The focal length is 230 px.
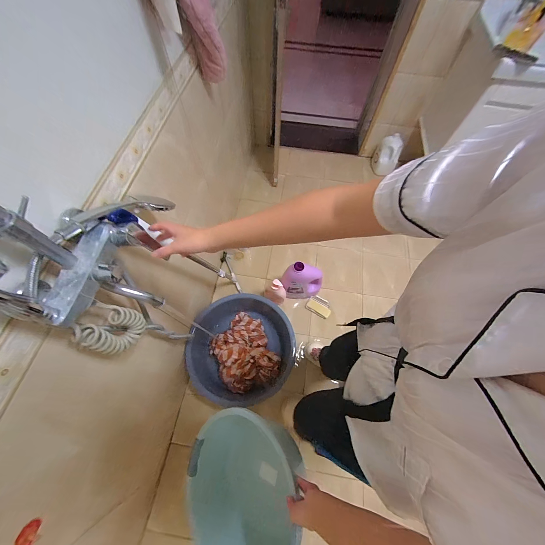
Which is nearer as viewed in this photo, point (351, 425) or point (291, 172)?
point (351, 425)

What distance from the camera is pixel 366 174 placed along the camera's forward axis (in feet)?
5.541

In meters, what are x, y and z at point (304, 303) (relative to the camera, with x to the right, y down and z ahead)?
(0.188, 0.177, 1.335)

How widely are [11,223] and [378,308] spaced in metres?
1.384

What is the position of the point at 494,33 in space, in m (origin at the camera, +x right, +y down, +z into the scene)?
(1.016, -1.095, 1.059)

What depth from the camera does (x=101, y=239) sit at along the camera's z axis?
1.380 feet

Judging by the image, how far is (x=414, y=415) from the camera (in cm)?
21.6

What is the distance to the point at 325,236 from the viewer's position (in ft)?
1.185

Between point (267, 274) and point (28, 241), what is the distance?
1.162 metres

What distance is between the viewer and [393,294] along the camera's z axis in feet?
4.497

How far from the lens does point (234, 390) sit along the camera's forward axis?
108.2 centimetres

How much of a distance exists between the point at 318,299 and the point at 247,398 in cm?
62.7

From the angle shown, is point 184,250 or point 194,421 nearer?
point 184,250

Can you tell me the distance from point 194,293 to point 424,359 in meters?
1.205

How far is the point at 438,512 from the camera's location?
6.70 inches

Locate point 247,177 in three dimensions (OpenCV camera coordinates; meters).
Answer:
(-0.179, -0.683, 1.664)

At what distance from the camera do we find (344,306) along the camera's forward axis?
4.299 feet

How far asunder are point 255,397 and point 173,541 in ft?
2.087

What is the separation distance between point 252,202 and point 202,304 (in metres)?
0.865

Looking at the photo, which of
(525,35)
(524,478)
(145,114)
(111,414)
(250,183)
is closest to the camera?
(524,478)

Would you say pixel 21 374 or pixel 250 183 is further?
pixel 250 183

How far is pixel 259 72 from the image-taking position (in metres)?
1.231

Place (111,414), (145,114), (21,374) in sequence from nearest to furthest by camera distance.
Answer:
(21,374), (145,114), (111,414)
